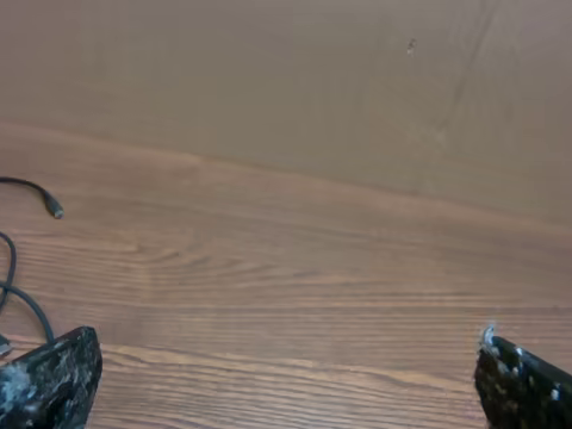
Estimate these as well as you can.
viewer distance to the brown wall @ <293, 84>: 57.0 centimetres
depth reading for the spot at pixel <69, 352>: 8.3 centimetres
distance camera to the spot at pixel <156, 63>: 54.7 centimetres
distance camera to the spot at pixel <230, 292>: 36.0 centimetres
